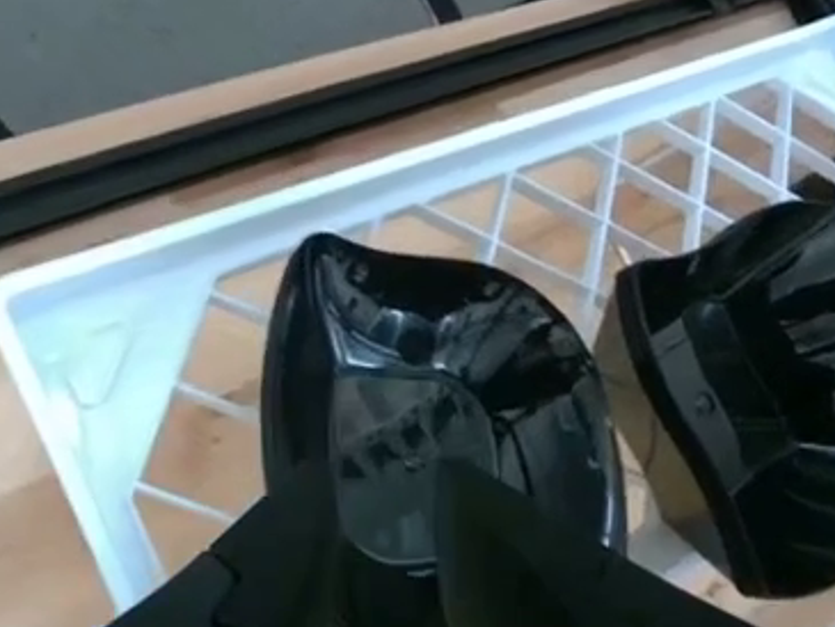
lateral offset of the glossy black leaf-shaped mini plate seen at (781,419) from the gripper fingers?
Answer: right 12.5 cm
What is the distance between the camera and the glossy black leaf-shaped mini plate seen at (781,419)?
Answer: around 21.6 cm
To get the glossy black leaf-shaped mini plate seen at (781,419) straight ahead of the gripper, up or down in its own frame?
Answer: down
